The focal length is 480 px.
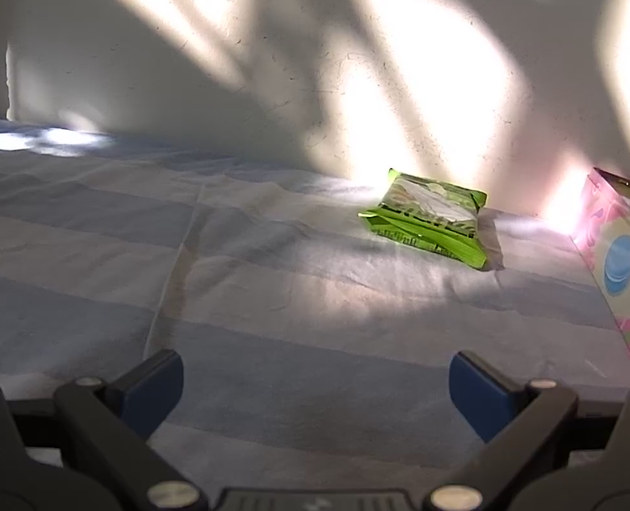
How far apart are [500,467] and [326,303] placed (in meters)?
0.201

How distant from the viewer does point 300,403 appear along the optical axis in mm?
203

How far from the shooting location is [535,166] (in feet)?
1.429

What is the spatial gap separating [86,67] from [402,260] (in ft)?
1.124

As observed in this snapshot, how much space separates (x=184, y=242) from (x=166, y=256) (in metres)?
0.019

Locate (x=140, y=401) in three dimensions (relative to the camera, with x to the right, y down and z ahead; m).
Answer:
(-0.040, 0.034, 0.102)

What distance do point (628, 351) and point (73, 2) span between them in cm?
54.1

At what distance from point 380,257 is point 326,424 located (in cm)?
14.8

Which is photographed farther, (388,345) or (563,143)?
(563,143)

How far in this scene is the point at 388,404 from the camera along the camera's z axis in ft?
0.687

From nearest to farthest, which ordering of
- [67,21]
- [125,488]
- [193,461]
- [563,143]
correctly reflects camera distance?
[125,488]
[193,461]
[67,21]
[563,143]

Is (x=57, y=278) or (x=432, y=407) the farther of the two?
(x=57, y=278)

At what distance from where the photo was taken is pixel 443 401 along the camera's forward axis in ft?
0.707

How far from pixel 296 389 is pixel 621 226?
0.954ft

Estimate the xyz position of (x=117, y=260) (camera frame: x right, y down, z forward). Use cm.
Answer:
(-11.4, 0.3, 26.2)

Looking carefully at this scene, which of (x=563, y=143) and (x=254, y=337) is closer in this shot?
(x=254, y=337)

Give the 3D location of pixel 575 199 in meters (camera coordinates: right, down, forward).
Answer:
(0.268, -0.056, 0.441)

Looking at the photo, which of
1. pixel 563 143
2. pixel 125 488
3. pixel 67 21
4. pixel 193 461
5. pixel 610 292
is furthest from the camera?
pixel 563 143

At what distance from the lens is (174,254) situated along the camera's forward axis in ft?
0.915

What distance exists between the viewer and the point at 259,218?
0.336 m

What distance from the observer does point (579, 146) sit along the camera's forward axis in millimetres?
420

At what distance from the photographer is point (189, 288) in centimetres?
25.5

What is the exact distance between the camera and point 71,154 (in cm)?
37.8
